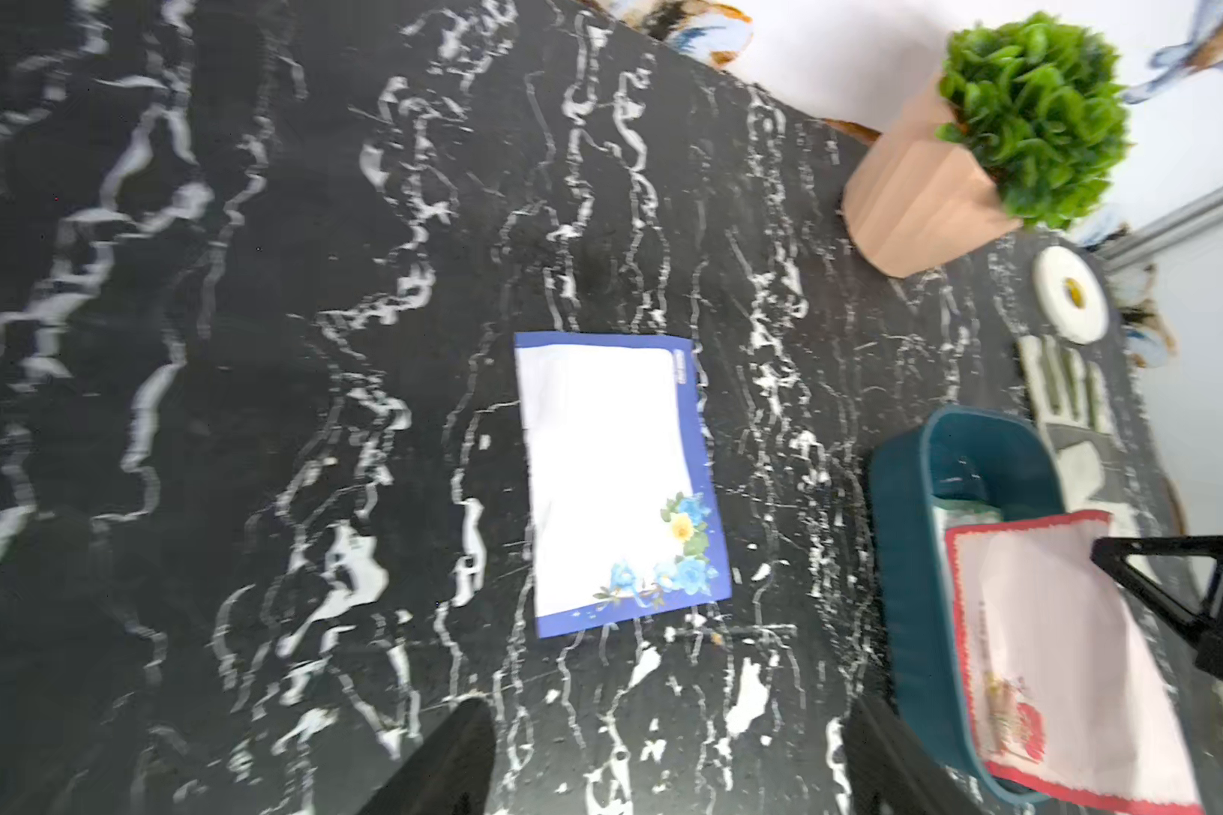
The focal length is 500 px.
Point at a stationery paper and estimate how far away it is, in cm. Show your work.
Pixel: (630, 554)
Edge pixels: (612, 334), (635, 616)
Size in pixels = √((635 - 612)² + (616 - 334)²) = 283 px
Real size ≈ 16.4 cm
Depth = focal length × real size / size in pixels = 500 × 16.4 / 283 = 29.0 cm
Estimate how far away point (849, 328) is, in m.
0.437
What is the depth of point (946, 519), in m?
0.415
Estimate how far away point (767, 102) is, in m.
0.463
